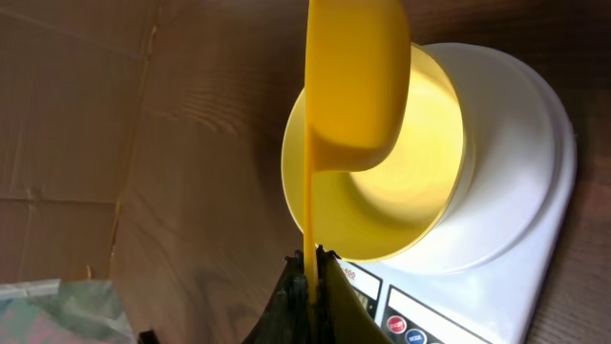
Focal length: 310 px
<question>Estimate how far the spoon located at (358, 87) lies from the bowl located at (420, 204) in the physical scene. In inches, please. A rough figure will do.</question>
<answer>4in</answer>
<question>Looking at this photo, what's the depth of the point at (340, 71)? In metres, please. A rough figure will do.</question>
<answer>0.09m</answer>
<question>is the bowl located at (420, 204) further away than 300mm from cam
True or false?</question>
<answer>false</answer>
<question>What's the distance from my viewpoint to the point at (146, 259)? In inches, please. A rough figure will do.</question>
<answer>25in</answer>
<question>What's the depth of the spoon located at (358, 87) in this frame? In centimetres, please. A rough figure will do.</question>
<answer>10cm</answer>
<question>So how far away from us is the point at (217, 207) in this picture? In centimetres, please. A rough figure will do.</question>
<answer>44cm</answer>
